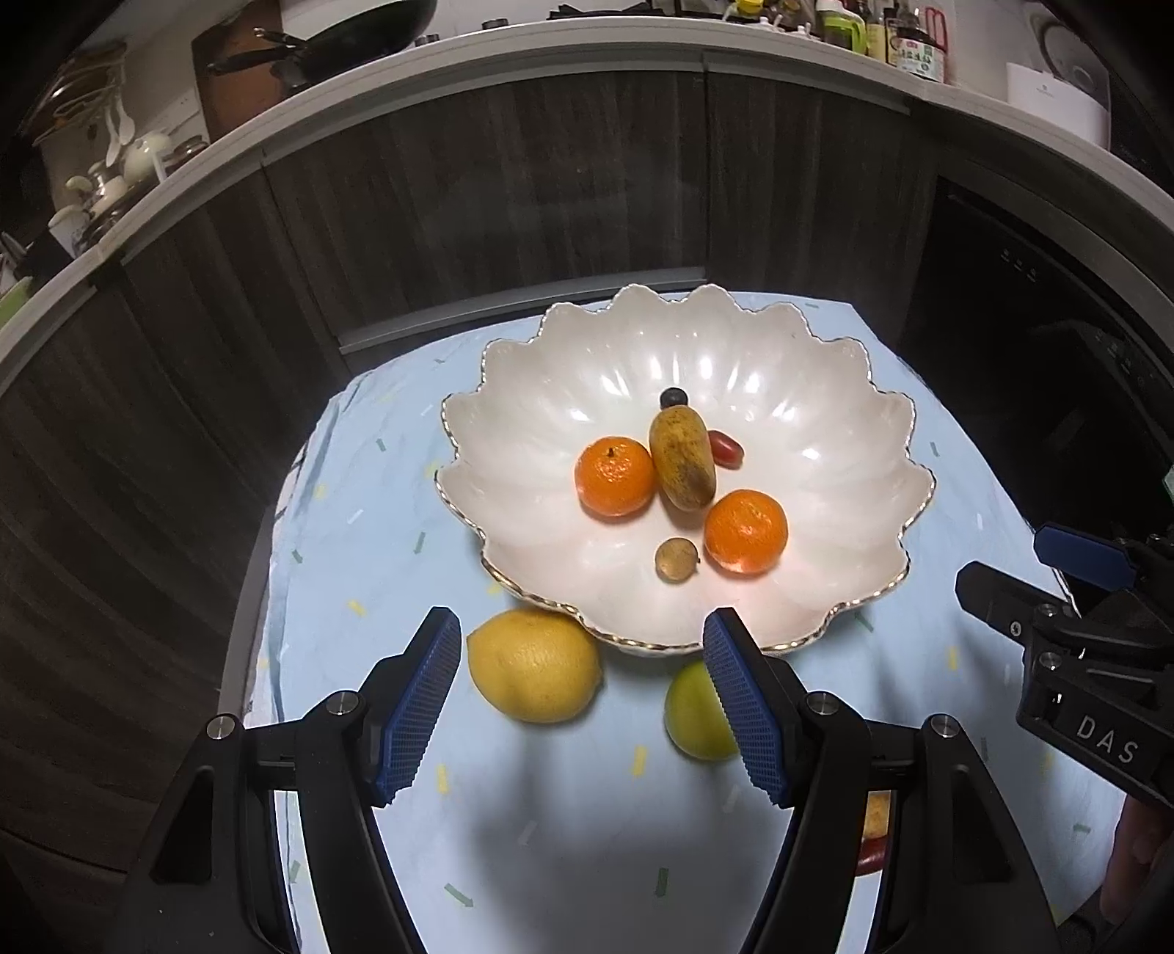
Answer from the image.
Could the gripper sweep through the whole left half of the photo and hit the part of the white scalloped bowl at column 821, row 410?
No.
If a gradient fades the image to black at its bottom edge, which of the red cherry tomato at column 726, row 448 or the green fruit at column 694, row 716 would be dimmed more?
The green fruit.
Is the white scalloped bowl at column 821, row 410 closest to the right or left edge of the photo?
Right.
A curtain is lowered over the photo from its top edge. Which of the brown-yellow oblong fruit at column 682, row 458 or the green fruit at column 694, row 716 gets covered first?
The brown-yellow oblong fruit.
